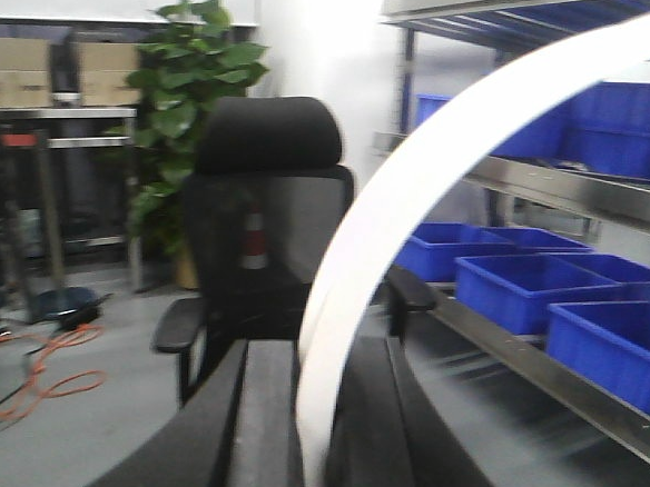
the spot at pixel (109, 139) observed depth: 2.61 meters.
lens-to-potted plant @ (189, 99) distance: 2.51 meters.
d(the spot at pixel (622, 65), the spot at pixel (227, 299)): 1.42 meters.
farther one between the spot at pixel (622, 65) and the spot at pixel (48, 236): The spot at pixel (48, 236).
farther from lens, the spot at pixel (116, 93) or the spot at pixel (265, 279): The spot at pixel (116, 93).
